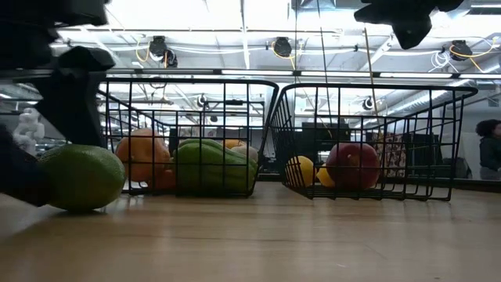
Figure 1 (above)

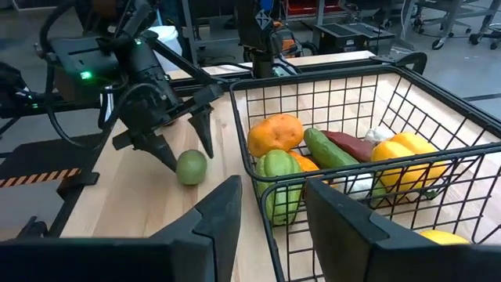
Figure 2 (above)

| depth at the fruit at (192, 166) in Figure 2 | 38.0 cm |
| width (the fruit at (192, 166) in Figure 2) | 4.5 cm |
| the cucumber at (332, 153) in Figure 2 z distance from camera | 37.5 cm |
